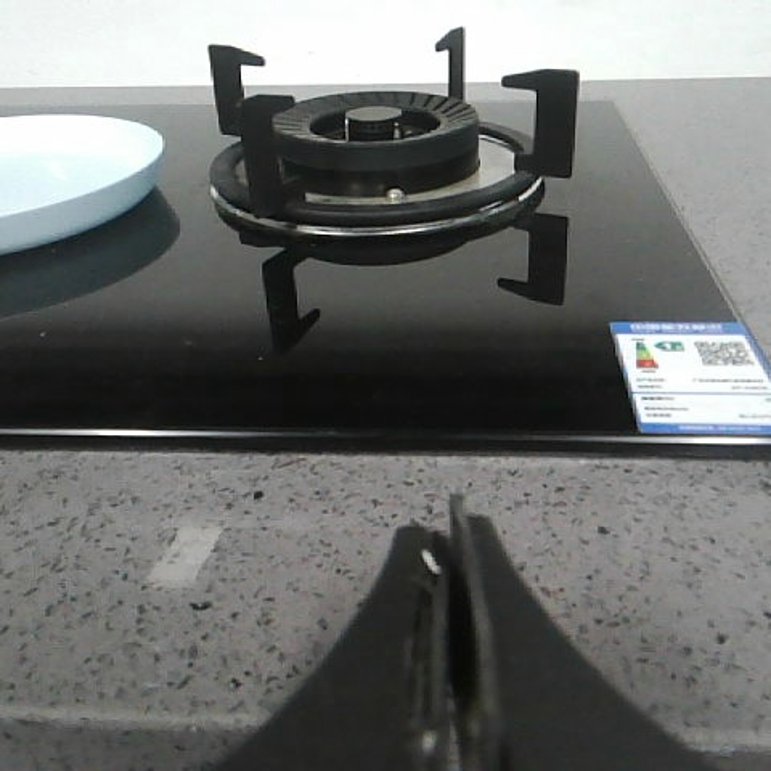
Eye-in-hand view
Q1. You're trying to reach the plate at pixel (13, 183). Move left or right?
A1. left

Q2. Depth estimate for the plate at pixel (13, 183), please. Give it in inches. No need to be exact.
A2. 17

